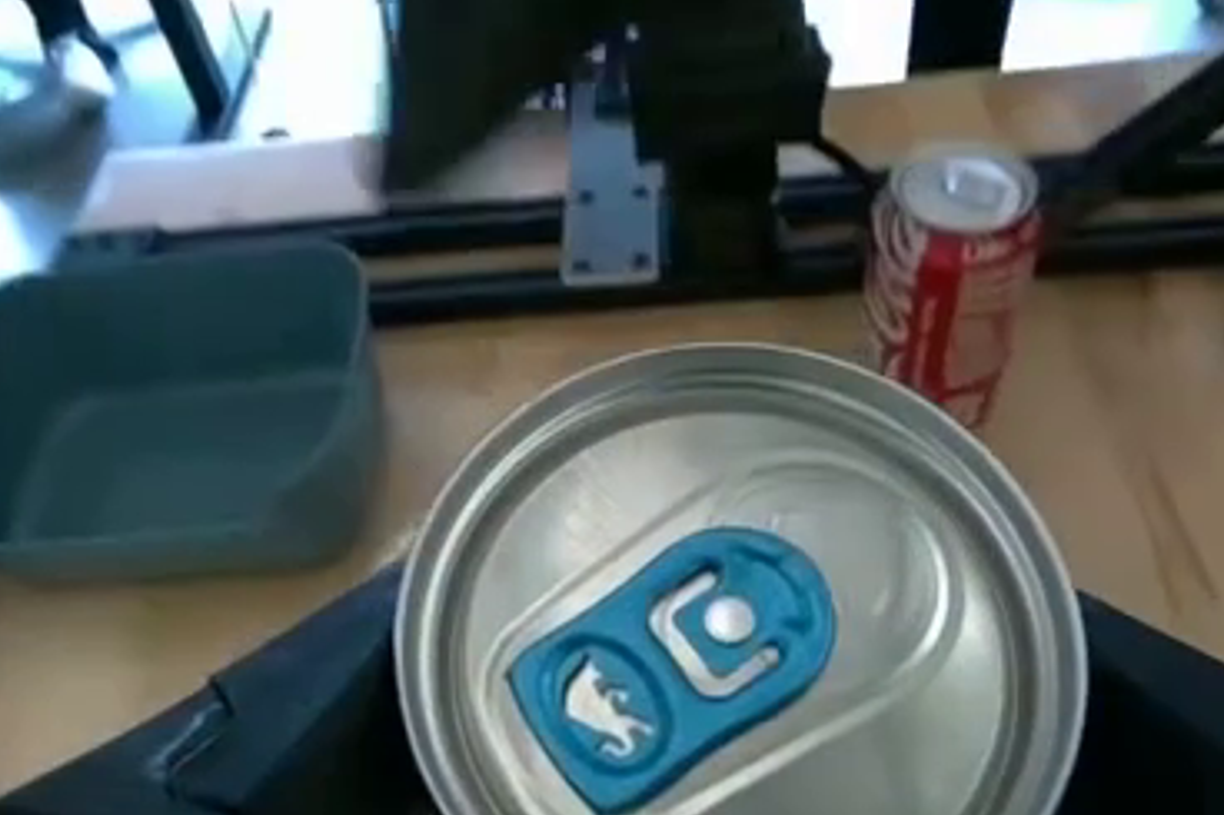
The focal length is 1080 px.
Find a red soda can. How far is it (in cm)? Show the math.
Location: (952, 221)
Endpoints: (870, 256), (1018, 298)
Apparent size = sqrt((1018 - 870)^2 + (298 - 256)^2) = 154 px
True size: about 5.9 cm
Distance from the camera = focal length * true size / apparent size = 1080 * 5.9 / 154 = 41.4 cm
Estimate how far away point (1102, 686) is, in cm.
8.0
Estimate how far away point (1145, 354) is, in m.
0.501
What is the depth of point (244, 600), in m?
0.483
